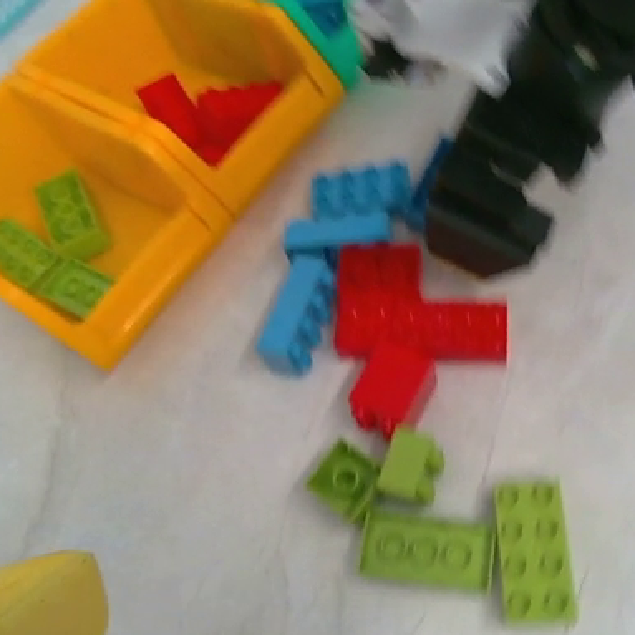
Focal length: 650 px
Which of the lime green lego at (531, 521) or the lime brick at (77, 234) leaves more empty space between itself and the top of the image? the lime green lego
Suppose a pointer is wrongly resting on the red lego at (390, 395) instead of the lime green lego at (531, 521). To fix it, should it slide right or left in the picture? right
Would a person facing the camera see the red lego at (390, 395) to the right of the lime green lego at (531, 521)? yes
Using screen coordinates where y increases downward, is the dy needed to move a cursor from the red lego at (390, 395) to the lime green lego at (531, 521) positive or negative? positive
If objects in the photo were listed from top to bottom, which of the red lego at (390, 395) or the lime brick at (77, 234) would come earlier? the lime brick
